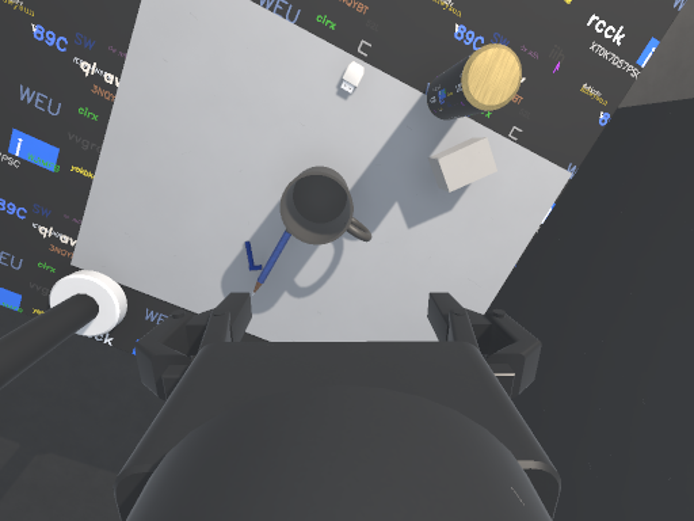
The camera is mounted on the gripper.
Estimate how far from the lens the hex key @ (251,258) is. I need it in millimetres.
490mm.
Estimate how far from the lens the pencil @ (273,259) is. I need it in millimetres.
488mm.
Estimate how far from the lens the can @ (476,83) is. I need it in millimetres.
318mm.
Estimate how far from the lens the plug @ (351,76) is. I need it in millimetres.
426mm.
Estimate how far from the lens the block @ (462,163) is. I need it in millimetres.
422mm.
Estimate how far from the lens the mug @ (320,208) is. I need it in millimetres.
475mm.
